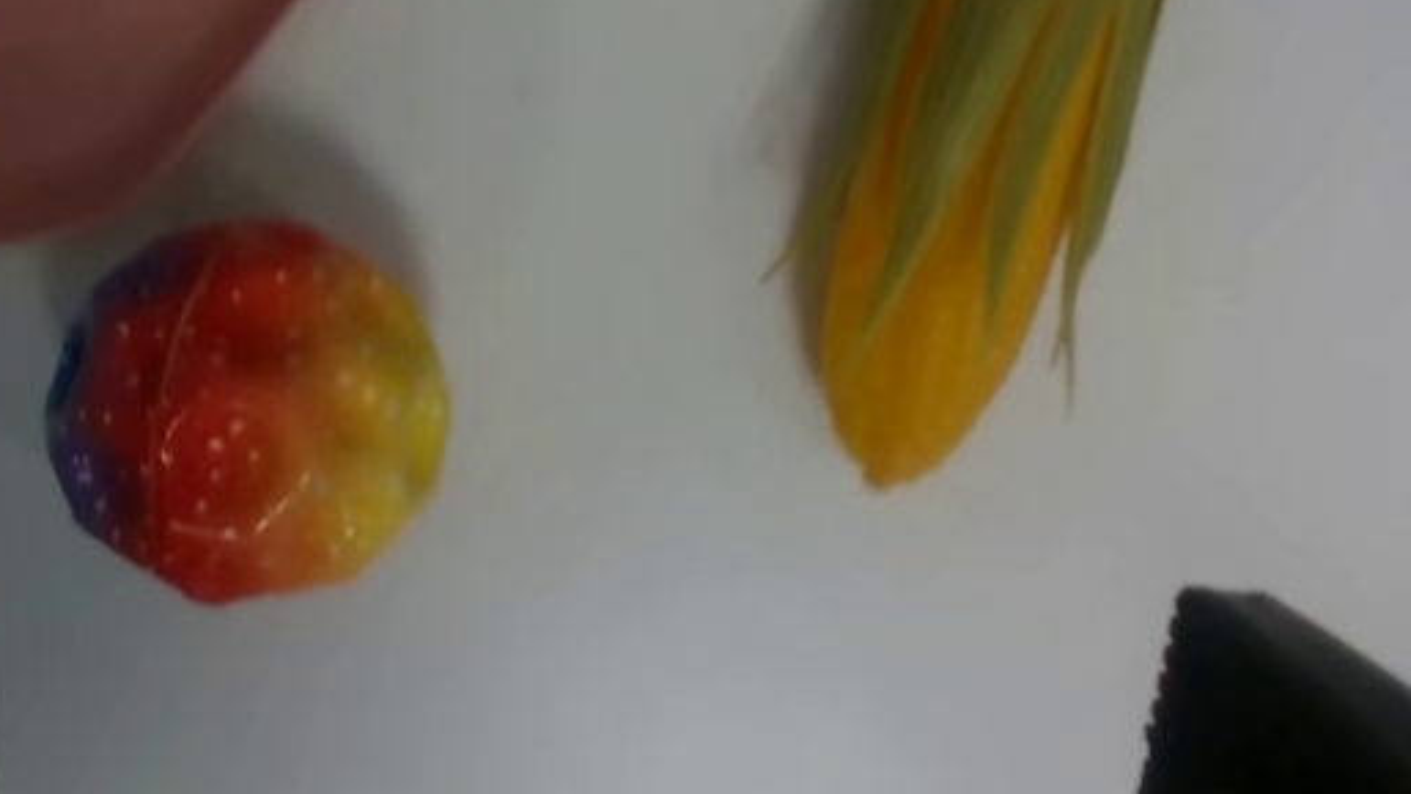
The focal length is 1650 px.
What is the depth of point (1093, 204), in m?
0.27
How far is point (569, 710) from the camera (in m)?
0.30
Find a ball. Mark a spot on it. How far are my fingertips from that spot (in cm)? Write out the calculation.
Where the fingertips would meet: pixel (590, 729), depth ≈ 12.0 cm
Ball: pixel (245, 407), depth ≈ 25.4 cm
Ahead = object depth - fingertip depth = 25.4 - 12.0 = 13.4 cm
Right of the fingertips ≈ -4.8 cm
Down from the fingertips ≈ -1.5 cm
Total distance = sqrt(ahead^2 + right^2 + down^2) = sqrt(13.4^2 + (-4.8)^2 + (-1.5)^2) = 14.3 cm
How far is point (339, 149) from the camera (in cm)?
29.5
